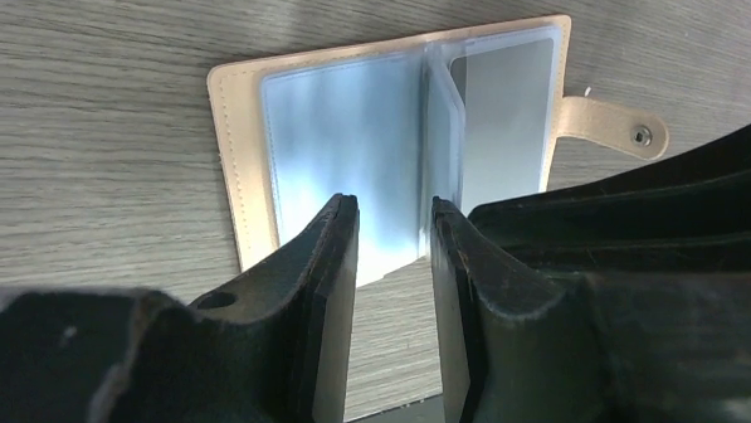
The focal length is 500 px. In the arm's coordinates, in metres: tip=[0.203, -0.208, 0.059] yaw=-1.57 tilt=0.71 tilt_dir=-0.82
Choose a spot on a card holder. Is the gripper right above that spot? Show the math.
Card holder: at (454, 115)
Spot straight below the gripper: (332, 160)
Gap right in the image ≈ 0.033 m
Gap up in the image ≈ 0.020 m
Image right, in the arm's axes = (cos(yaw), sin(yaw)) = (cos(-1.57), sin(-1.57)) = (0.001, -1.000)
Image up, in the arm's axes = (-sin(yaw), cos(yaw)) = (1.000, 0.001)
Move = gap right * image right + gap up * image up = 0.033 * (0.001, -1.000) + 0.020 * (1.000, 0.001) = (0.020, -0.033) m
Target = tip + move = (0.203, -0.208) + (0.020, -0.033) = (0.223, -0.241) m
Distance to move = sqrt(0.020^2 + (-0.033)^2) = 0.039 m
Lined up (within 0.02 m)? 0.039 >= 0.02, so no
